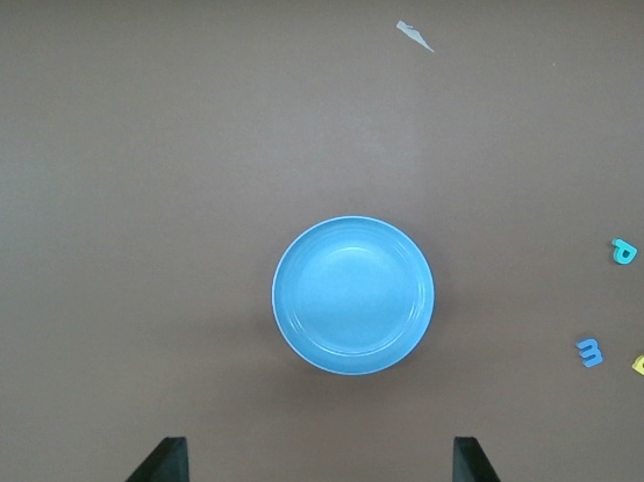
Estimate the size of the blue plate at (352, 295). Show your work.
Actual size ≈ 19.8 cm
Edges: (271, 296), (434, 296)
Size in pixels = 434 - 271 = 163 px
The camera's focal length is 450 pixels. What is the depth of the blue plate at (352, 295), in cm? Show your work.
Depth = focal length · actual size / size in pixels = 450 · 19.8 / 163 = 54.7 cm
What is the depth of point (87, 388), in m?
0.584
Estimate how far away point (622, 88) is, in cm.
54.5
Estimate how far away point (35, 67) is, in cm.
53.2
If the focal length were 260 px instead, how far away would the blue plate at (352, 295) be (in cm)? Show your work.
Depth = focal length · actual size / size in pixels = 260 · 19.8 / 163 = 31.6 cm
